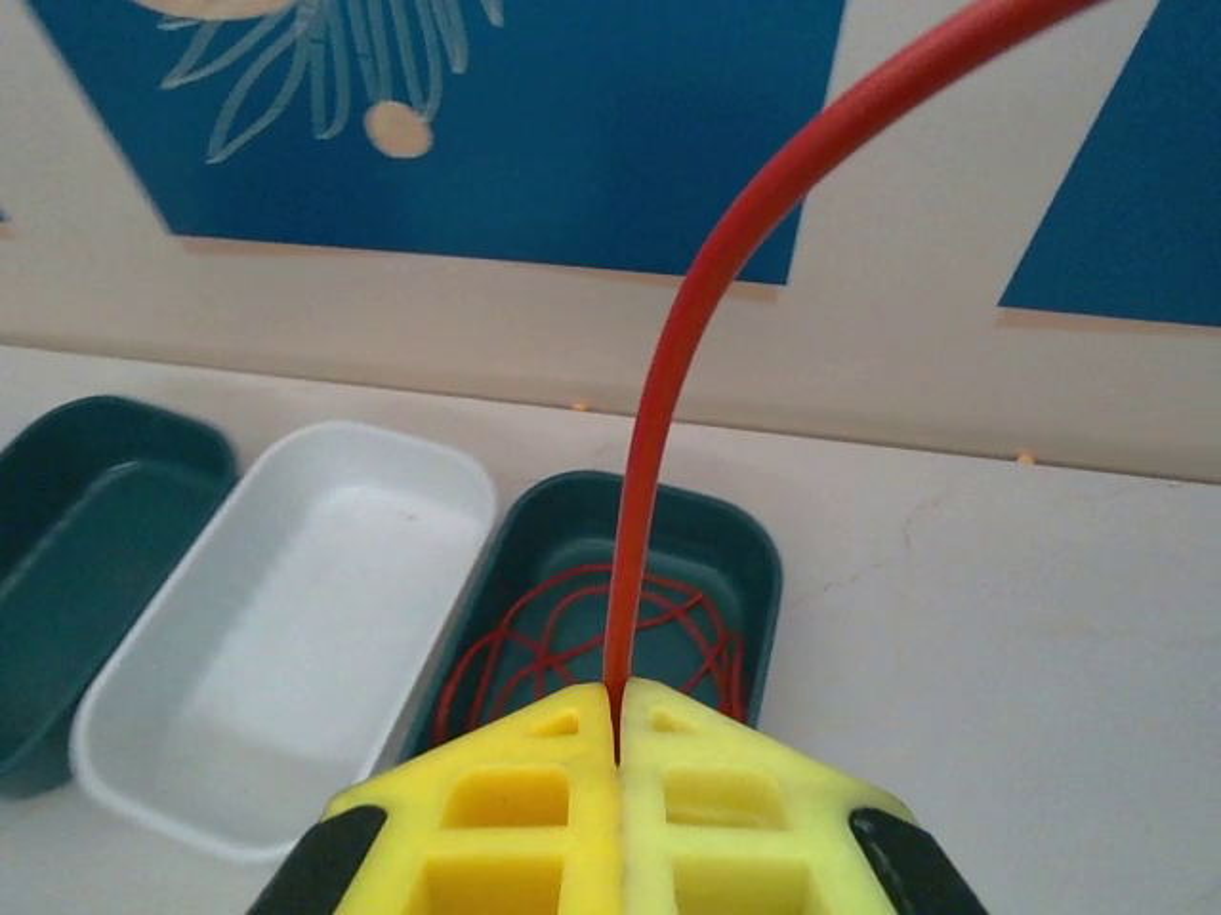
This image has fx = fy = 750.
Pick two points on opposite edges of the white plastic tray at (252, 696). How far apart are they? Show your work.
Physical span ≈ 24.7 cm
Edge pixels: (157, 829), (438, 446)
Span in the image = √((438 - 157)² + (829 - 446)²) = 475 px
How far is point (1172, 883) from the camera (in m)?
0.381
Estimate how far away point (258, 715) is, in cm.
44.1
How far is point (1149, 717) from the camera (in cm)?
42.7
